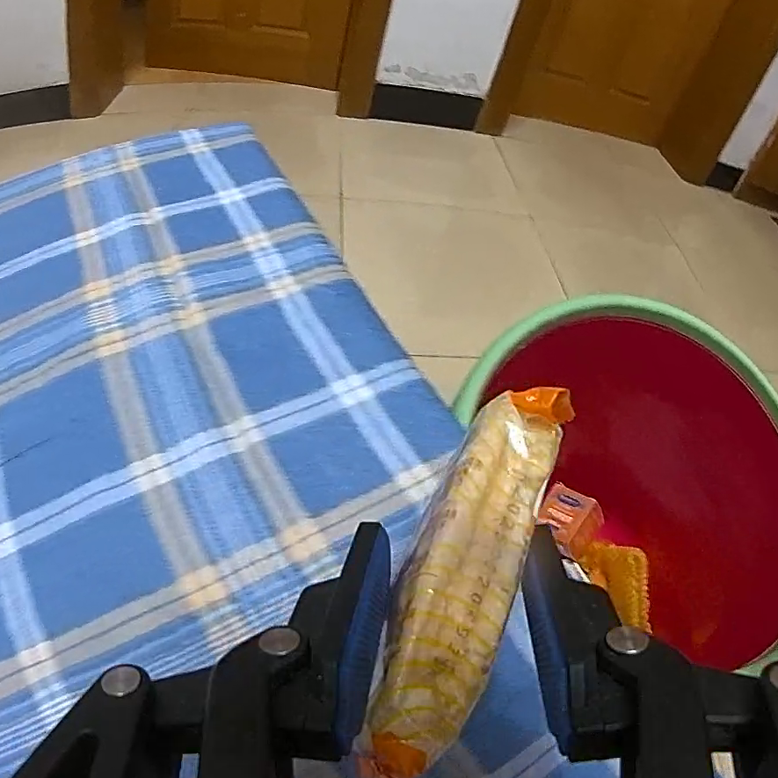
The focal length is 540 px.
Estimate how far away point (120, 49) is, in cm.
125.9
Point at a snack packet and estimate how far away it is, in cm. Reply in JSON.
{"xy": [468, 584], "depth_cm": 10.2}
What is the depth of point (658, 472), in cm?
42.8
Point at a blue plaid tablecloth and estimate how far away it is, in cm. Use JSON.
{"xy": [27, 391], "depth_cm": 17.1}
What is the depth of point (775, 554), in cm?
30.3
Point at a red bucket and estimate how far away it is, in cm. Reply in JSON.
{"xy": [695, 453], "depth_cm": 38.9}
